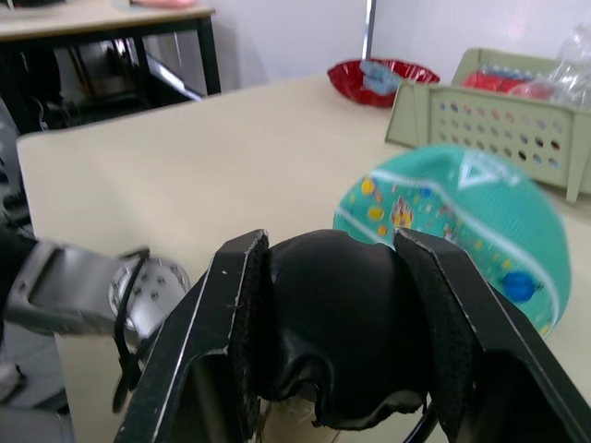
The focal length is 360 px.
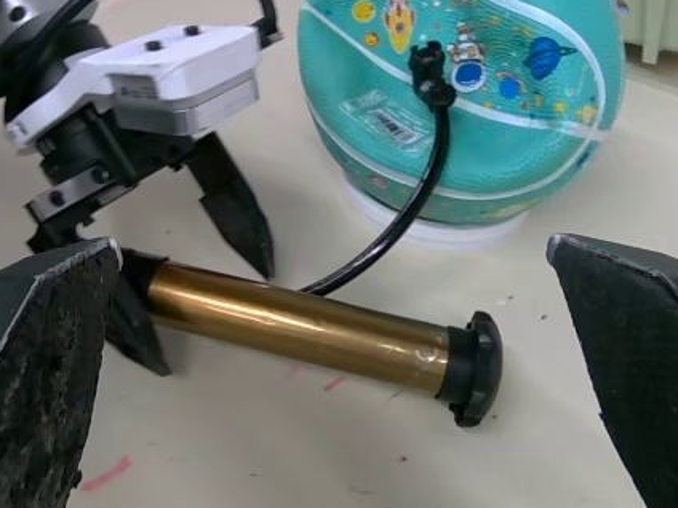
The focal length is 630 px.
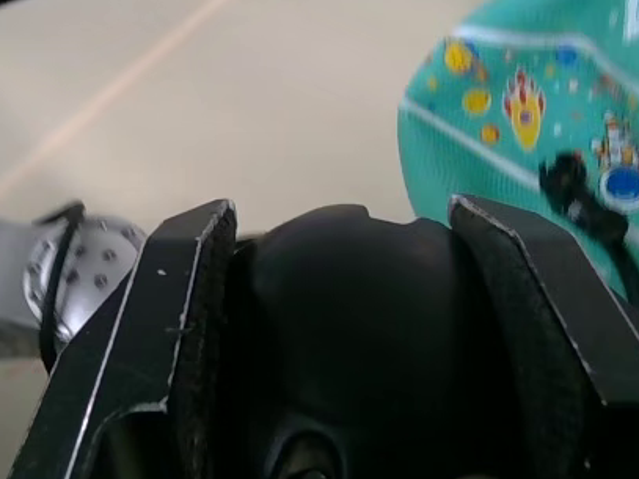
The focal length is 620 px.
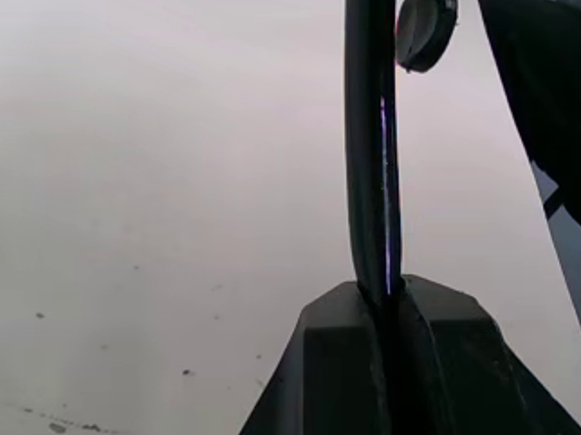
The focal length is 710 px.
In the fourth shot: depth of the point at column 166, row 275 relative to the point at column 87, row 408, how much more The camera's distance to the point at column 166, row 275 is greater than its distance to the point at column 87, row 408 by 4.1 centimeters.
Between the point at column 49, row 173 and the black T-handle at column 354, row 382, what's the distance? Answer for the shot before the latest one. The real-world distance between the point at column 49, row 173 and the black T-handle at column 354, row 382 is approximately 41.7 centimeters.
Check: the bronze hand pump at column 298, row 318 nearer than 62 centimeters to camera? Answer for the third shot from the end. Yes.
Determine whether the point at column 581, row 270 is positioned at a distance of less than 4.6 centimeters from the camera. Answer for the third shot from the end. No.
